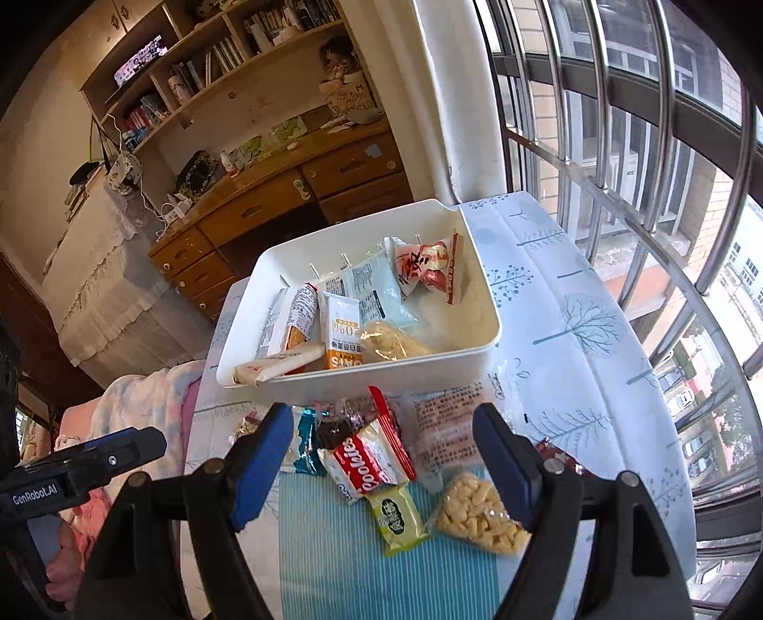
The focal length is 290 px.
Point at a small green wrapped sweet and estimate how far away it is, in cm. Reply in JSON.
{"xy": [396, 518], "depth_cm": 22.8}
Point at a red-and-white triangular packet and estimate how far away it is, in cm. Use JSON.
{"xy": [432, 270], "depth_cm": 34.9}
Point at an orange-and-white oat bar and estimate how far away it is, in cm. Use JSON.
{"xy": [341, 334], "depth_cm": 33.2}
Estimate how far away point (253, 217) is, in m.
0.982
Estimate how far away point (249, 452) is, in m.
0.081
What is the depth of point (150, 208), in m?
1.041
